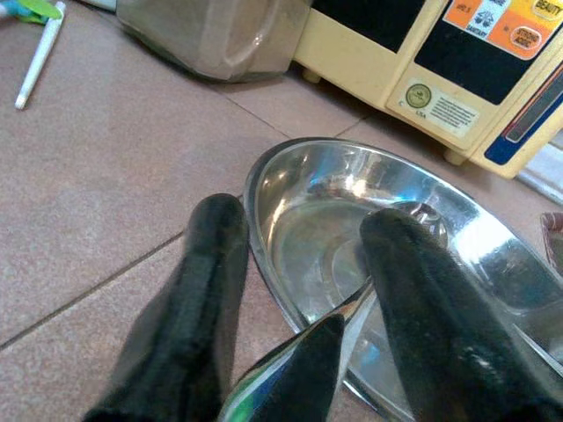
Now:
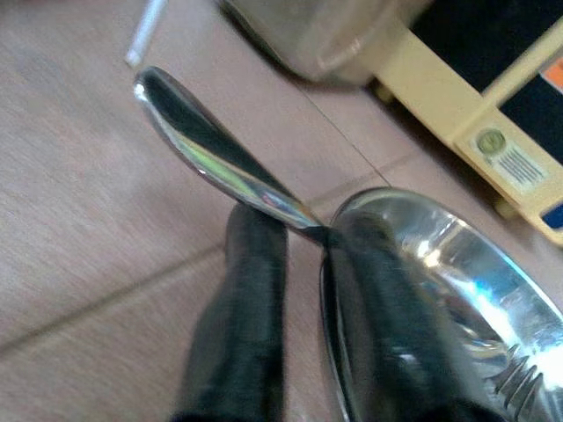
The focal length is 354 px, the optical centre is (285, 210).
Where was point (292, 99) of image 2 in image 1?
[209, 103]
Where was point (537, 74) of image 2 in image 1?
[439, 19]
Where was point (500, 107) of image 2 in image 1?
[416, 61]
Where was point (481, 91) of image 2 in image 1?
[396, 50]
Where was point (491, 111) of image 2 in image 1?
[409, 66]
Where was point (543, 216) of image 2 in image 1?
[487, 155]
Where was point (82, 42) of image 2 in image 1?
out of view
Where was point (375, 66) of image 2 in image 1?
[289, 50]
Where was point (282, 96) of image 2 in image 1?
[198, 101]
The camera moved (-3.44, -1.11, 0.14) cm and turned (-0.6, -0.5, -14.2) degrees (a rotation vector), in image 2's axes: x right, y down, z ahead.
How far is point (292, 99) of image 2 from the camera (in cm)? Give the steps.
In image 1: (209, 103)
Lens distortion: small
Without the rotation = (209, 103) rotated by (0.6, 0.5, 14.2) degrees = (241, 84)
Shift in x = 241 - 292 = -51 px
Pixels from centre = 241 - 285 = -44 px
Depth = (focal length * move right - pixels from centre * move ahead) / shift = (354 * (-3.44) - (-44) * 0.14) / (-51) = (-1217.76 - (-6.16)) / (-51) = -1211.6 / (-51) = 23.8 cm
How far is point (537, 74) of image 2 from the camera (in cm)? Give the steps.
In image 1: (439, 19)
Lens distortion: small
Without the rotation = (439, 19) rotated by (0.6, 0.5, 14.2) degrees = (487, 58)
Shift in x = 487 - 537 = -50 px
Pixels from centre = 487 - 285 = 202 px
Depth = (focal length * move right - pixels from centre * move ahead) / shift = (354 * (-3.44) - 202 * 0.14) / (-50) = (-1217.76 - 28.28) / (-50) = -1246.04 / (-50) = 24.9 cm
